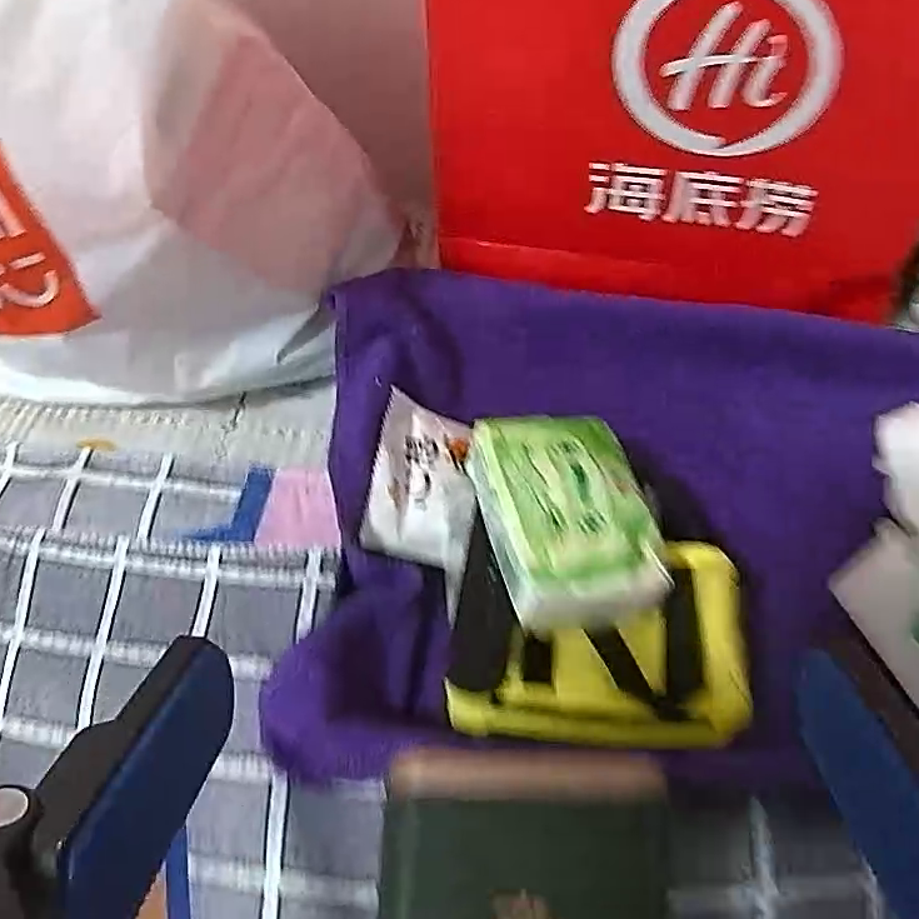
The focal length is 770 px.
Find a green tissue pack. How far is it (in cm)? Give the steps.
Position in the image: (568, 520)
Edges: (536, 418), (605, 626)
Size in the image = √((605 - 536)² + (626 - 418)²) = 219 px
Actual size ≈ 7.8 cm
Depth = focal length × actual size / size in the image = 770 × 7.8 / 219 = 27.4 cm
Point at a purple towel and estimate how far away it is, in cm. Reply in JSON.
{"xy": [718, 370], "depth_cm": 35.3}
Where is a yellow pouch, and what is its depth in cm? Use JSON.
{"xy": [618, 658], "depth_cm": 26.1}
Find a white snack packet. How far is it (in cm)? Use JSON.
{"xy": [418, 483], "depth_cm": 29.2}
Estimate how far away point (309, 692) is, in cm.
22.8
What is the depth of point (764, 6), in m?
0.237
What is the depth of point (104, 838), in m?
0.069
